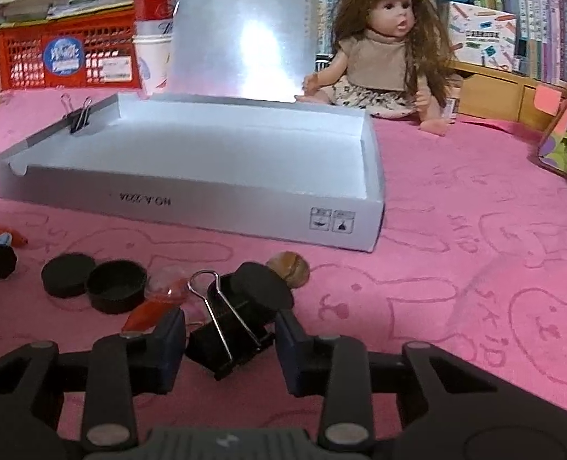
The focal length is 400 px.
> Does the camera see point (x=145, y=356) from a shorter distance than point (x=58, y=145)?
yes
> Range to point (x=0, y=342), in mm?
Roughly 165 millimetres from the viewpoint.
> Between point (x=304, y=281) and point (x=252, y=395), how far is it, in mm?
~77 millimetres
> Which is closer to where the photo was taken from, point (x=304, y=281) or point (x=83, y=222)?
Point (x=304, y=281) is the nearer one.
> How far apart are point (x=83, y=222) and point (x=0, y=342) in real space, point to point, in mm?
117 millimetres or so.
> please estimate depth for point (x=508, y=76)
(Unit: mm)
Close to 559 millimetres.
